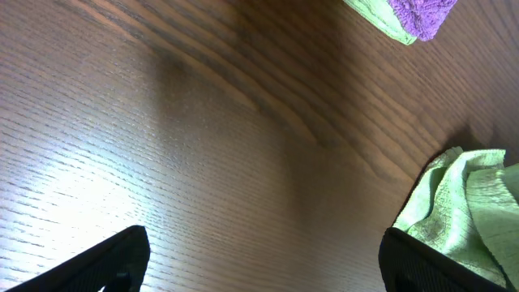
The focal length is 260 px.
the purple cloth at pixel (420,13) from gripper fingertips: 195 millimetres
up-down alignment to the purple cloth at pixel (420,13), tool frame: up 76 millimetres
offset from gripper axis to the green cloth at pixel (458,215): right 204 millimetres, down 111 millimetres
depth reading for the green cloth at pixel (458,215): 270 millimetres
